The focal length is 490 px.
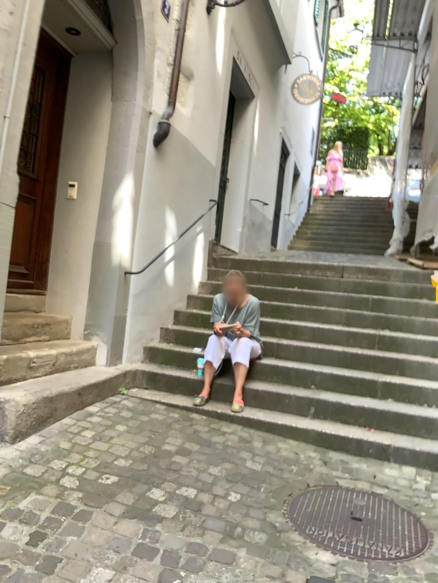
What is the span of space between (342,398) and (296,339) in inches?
34.6

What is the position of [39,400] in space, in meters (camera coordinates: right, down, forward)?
(-1.08, 0.66, 2.91)

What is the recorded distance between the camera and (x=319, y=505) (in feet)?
8.41

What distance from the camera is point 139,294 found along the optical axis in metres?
4.53

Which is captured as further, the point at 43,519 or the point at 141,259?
the point at 141,259

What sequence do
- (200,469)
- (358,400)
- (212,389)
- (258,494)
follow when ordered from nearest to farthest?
(258,494) < (200,469) < (358,400) < (212,389)

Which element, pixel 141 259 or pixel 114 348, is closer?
pixel 114 348

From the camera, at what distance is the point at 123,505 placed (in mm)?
2305

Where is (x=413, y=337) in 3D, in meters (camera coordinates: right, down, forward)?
(1.76, 0.43, 4.48)

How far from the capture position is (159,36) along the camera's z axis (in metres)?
4.36

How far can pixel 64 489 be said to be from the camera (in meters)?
2.37

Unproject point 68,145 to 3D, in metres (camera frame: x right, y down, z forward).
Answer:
(-1.32, -1.26, 4.28)

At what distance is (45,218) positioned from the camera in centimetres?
428

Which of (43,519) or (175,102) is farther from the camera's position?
(175,102)

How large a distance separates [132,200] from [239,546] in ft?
9.47

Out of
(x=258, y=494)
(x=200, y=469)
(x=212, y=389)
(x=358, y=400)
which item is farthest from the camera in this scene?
(x=212, y=389)

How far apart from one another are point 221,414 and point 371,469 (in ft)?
3.74

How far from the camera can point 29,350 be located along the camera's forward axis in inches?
132

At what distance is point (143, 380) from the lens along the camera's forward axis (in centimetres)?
424

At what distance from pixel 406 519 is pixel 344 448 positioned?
79cm

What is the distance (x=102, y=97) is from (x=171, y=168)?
34.6 inches

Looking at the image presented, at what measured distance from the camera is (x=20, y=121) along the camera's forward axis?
107 inches

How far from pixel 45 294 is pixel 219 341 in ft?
5.15
